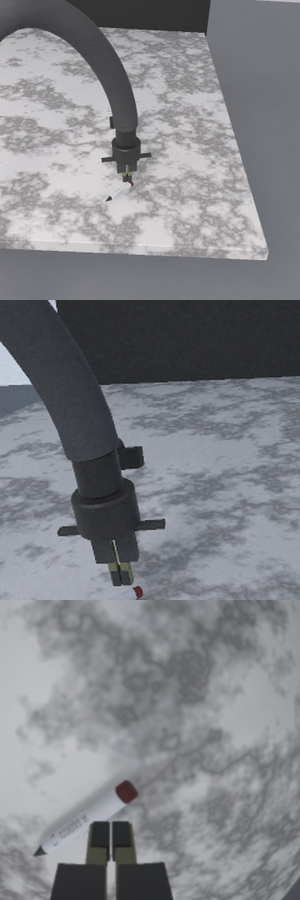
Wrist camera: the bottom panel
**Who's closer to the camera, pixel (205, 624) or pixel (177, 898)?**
Pixel (205, 624)

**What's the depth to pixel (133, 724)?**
~126mm

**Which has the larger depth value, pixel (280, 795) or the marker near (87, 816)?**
Pixel (280, 795)

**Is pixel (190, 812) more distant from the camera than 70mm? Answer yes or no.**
Yes

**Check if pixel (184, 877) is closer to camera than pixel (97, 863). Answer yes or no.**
No

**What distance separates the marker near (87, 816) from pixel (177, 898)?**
~139mm

